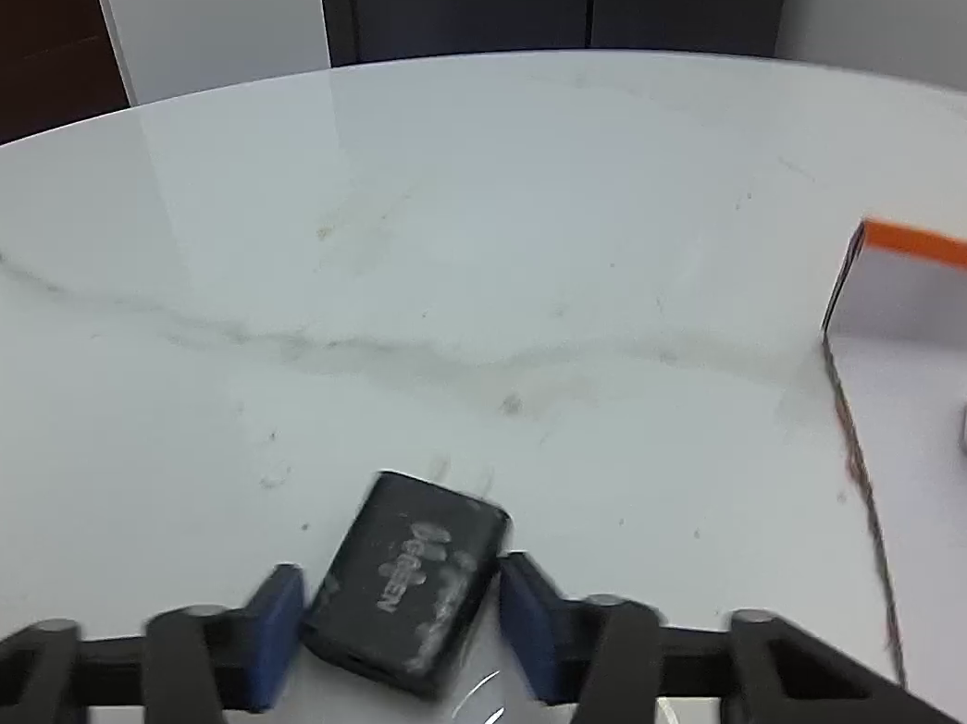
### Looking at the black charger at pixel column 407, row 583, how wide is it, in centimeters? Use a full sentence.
The true width of the black charger at pixel column 407, row 583 is 3.2 centimeters.

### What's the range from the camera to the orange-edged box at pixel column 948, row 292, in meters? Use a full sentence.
Relative to the camera, the orange-edged box at pixel column 948, row 292 sits at a depth of 0.187 meters.

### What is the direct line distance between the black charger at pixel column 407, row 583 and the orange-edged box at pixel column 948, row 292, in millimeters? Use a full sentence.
As the crow flies, the black charger at pixel column 407, row 583 to the orange-edged box at pixel column 948, row 292 is 216 millimeters.

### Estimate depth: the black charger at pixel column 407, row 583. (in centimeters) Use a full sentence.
From where the picture was taken, the black charger at pixel column 407, row 583 is about 14.0 centimeters away.

